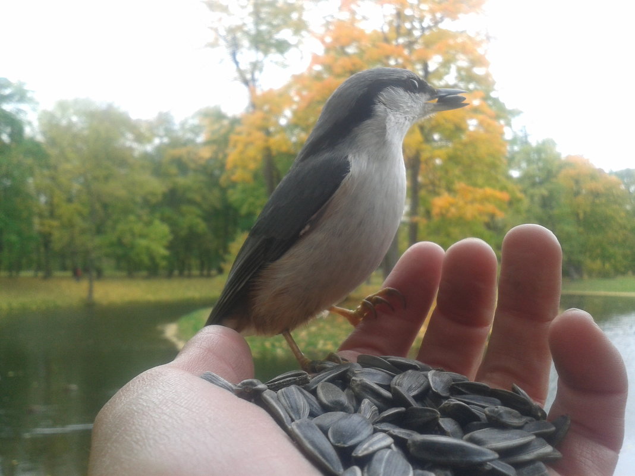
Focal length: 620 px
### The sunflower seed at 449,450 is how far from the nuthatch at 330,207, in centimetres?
Straight line: 6.2 cm.

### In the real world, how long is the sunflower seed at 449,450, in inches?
Approximately 0.7 in.

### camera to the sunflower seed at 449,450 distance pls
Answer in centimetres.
About 12.1 cm from the camera.

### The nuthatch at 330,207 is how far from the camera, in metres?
That's 0.151 m.

